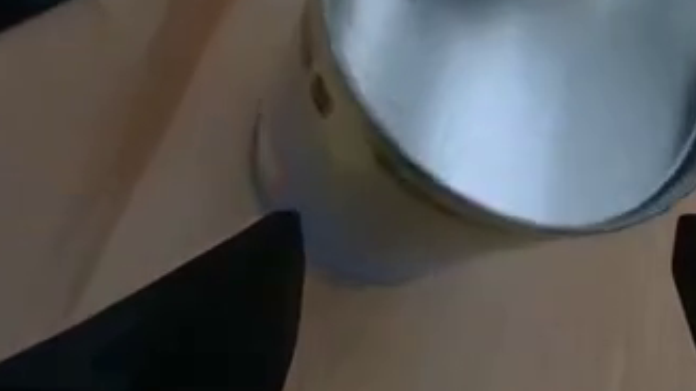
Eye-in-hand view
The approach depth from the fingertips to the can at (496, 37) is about 10 millimeters.
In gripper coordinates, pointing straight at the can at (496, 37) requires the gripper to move up.
